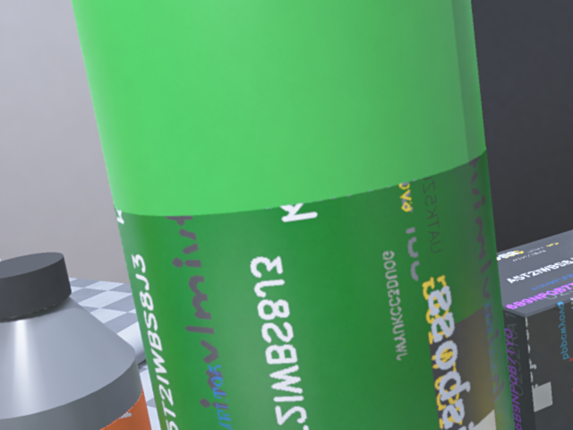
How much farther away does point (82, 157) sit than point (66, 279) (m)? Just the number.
2.665
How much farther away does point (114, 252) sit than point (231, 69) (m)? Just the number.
2.881
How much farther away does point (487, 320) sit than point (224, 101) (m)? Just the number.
0.025
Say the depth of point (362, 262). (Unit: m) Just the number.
0.134
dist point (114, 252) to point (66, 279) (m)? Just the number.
2.843
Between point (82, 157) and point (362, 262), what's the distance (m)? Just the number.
2.906
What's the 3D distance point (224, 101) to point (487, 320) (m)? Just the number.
0.073
